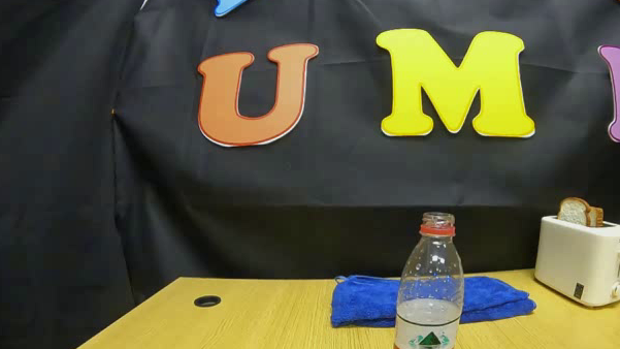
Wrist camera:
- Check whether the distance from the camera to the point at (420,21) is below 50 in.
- Yes.
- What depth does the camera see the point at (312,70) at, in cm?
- Around 70.6 cm.
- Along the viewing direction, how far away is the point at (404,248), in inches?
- Around 25.4 in.
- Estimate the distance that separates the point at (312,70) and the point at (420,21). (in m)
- Around 0.278 m.
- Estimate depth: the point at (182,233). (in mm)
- Around 754 mm.
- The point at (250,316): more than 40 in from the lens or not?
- No.
